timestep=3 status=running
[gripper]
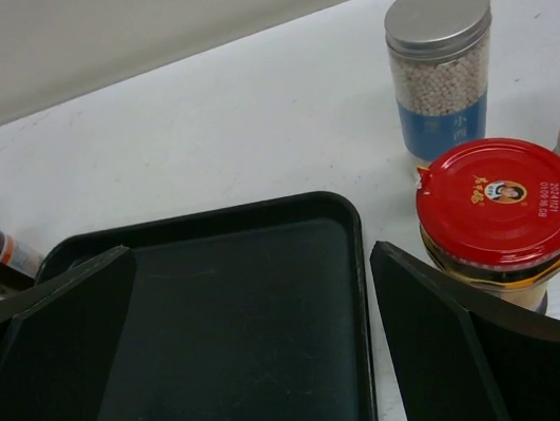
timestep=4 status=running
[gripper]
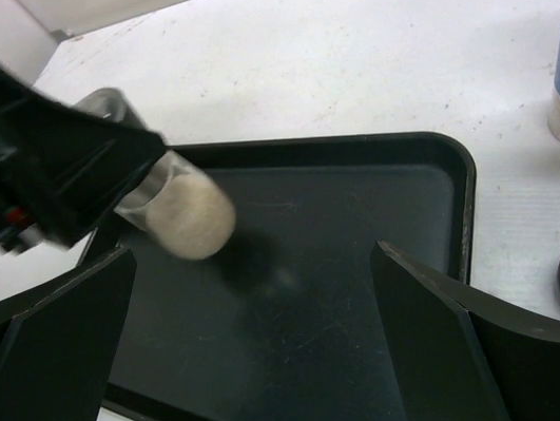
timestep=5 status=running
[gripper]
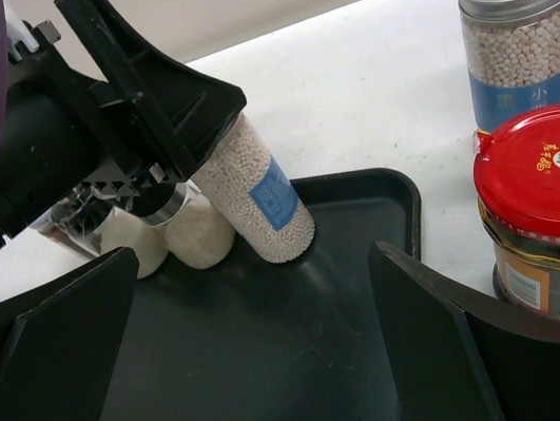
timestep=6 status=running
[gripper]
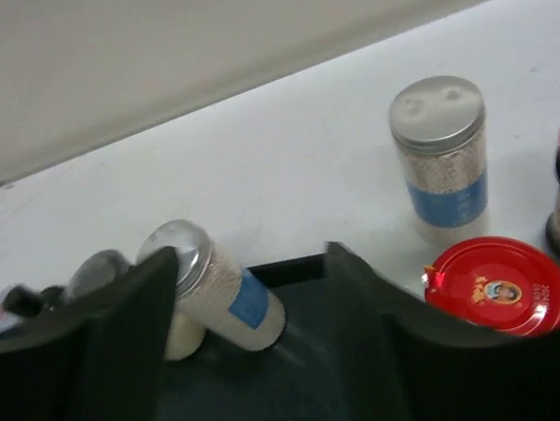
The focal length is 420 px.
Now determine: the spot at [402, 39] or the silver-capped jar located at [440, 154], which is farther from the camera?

My answer is the spot at [402, 39].

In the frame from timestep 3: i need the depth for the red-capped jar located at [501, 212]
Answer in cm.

That's 17.7 centimetres.

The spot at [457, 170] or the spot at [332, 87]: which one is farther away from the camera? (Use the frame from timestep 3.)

I think the spot at [332, 87].

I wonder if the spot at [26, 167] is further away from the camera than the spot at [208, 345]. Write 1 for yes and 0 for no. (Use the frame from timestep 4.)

0

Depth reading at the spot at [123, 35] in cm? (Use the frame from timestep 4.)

Around 65.9 centimetres.

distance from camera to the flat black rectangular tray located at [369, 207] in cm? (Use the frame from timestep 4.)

Approximately 32.2 centimetres.

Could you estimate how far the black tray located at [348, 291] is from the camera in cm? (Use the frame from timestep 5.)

Depth: 32.5 centimetres.

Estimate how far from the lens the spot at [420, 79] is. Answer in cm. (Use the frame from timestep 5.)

Roughly 41.6 centimetres.

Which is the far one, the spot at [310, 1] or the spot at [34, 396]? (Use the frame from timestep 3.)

Probably the spot at [310, 1].

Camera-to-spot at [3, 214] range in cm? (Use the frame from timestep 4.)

Maybe 17.5 centimetres.

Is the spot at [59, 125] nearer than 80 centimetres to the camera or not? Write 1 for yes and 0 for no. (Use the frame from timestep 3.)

1

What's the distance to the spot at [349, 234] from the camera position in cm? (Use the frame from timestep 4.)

31.8 centimetres from the camera.

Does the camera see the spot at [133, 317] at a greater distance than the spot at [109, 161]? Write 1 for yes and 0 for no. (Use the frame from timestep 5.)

1

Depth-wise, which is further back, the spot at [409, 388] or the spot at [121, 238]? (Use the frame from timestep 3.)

The spot at [121, 238], by depth.

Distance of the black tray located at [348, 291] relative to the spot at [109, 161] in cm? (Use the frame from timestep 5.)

They're about 20.5 centimetres apart.

